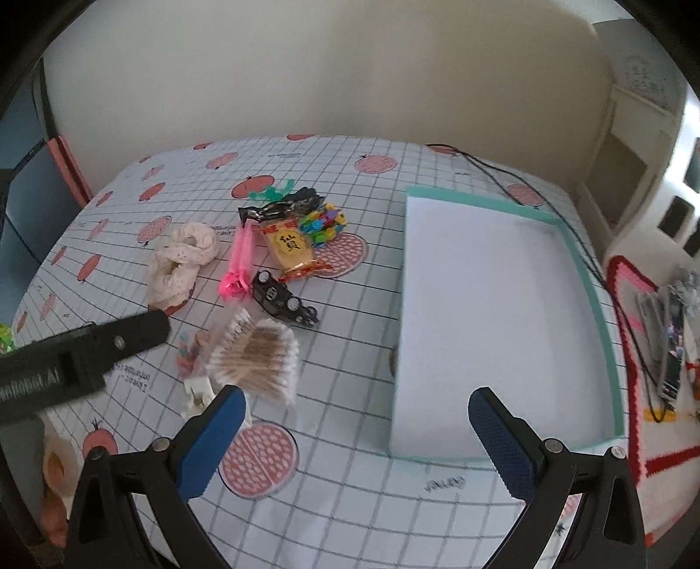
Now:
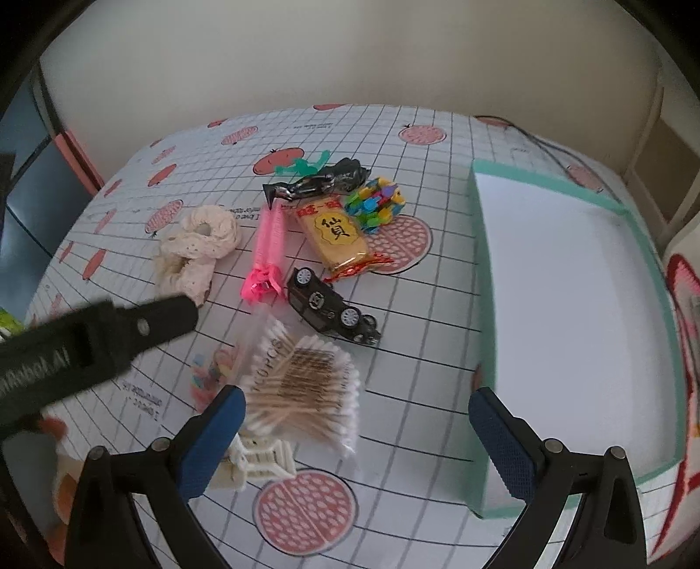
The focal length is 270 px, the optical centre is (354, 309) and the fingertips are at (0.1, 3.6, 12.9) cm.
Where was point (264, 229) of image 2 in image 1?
[238, 243]
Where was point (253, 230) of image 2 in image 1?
[230, 244]
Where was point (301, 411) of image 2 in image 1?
[257, 369]
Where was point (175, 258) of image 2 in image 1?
[168, 262]
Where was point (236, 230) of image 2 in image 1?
[216, 243]
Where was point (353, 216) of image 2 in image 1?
[306, 234]
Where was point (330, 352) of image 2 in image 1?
[279, 329]
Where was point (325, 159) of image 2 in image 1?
[290, 187]
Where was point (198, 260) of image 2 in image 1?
[186, 265]
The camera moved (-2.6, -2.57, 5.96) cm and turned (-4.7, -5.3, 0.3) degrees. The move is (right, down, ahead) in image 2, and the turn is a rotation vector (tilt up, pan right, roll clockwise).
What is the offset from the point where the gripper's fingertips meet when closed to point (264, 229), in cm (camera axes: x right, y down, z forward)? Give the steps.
Same point in image 1: (238, 243)
Lens distortion: small
Corrected for the turn = (238, 243) rotated by (4.7, 5.3, -0.3) degrees = (264, 222)
Disparity in y = 222 − 229 = -7 px, too small to triangulate
Estimated depth ≈ 21.2 cm
Right of the camera ≈ -7.6 cm
Down from the camera ≈ -6.8 cm
Offset = (right, down, depth) − fingertips = (-7.6, -6.8, 21.2) − (0.1, 3.6, 12.9) = (-7.7, -10.4, 8.3) cm
Between the fingers? no
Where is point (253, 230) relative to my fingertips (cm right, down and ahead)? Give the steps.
Same point in image 1: (230, 244)
Lens distortion: too large to triangulate
Estimated depth ≈ 24.5 cm
Right of the camera ≈ -9.9 cm
Down from the camera ≈ -7.7 cm
Offset = (right, down, depth) − fingertips = (-9.9, -7.7, 24.5) − (0.1, 3.6, 12.9) = (-10.0, -11.3, 11.6) cm
Between the fingers? no
